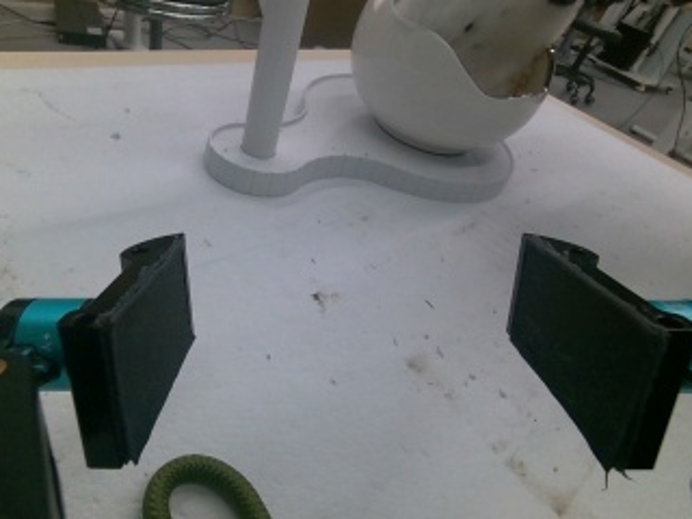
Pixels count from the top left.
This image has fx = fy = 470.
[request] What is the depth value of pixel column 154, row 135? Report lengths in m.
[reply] Approx. 0.272m.
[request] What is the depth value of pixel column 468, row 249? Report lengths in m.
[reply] Approx. 0.280m.
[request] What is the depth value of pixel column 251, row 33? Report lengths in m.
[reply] Approx. 2.408m.
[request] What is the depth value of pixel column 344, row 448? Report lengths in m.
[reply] Approx. 0.160m.
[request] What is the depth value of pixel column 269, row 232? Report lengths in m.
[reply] Approx. 0.236m.
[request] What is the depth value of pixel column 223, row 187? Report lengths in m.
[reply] Approx. 0.254m.
